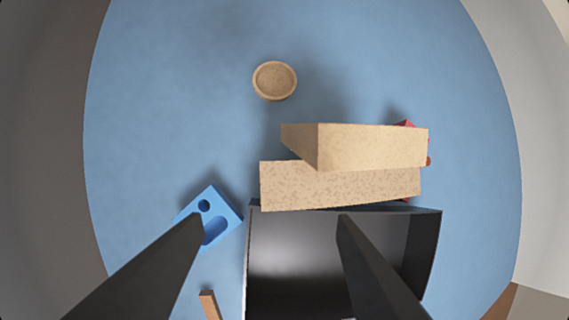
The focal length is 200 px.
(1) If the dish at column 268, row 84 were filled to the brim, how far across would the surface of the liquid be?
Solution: 0.05 m
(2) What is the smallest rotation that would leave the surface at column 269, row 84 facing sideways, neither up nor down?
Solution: 90 degrees
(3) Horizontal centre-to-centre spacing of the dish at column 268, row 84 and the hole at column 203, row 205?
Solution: 0.18 m
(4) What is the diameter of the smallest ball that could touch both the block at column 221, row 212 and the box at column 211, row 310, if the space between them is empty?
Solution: 0.07 m
